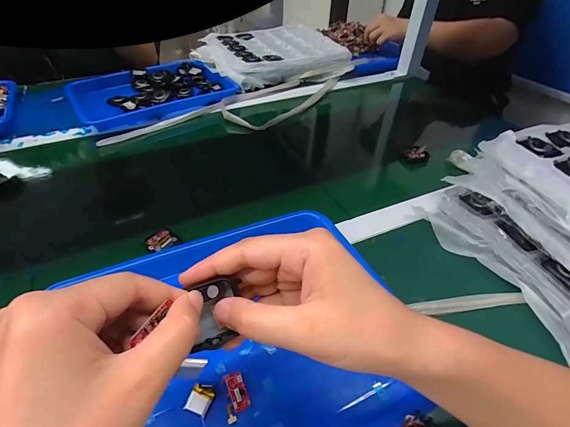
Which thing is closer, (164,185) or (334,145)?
(334,145)

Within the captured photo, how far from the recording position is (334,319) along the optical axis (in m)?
0.17

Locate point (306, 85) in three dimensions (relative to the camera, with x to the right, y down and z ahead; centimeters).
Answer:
(5.0, -30.8, 82.3)

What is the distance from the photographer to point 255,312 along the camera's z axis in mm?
177

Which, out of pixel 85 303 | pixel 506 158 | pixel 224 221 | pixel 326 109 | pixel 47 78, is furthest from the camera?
pixel 224 221

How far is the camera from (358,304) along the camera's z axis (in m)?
0.18

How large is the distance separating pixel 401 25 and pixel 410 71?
130 millimetres

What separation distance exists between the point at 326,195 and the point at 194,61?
1.37m

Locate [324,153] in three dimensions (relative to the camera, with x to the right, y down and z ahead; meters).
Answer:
(0.215, -0.329, 1.891)

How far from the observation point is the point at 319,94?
750 millimetres

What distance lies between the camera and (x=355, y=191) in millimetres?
1998

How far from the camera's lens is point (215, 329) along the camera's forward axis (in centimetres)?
20.1

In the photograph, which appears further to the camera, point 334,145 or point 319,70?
point 334,145

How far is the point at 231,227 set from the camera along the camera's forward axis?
7.600 ft

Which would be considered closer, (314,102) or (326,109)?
(314,102)

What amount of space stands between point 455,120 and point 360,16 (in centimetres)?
77.6

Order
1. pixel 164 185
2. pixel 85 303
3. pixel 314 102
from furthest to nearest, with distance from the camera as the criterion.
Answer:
pixel 164 185
pixel 314 102
pixel 85 303

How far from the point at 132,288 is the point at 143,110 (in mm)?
603

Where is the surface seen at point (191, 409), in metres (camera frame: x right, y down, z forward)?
(-0.076, 0.159, 0.275)

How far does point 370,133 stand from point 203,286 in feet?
4.25

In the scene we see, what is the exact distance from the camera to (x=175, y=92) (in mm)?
735

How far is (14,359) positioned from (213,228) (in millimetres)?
2239

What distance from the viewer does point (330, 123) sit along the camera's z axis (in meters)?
1.77
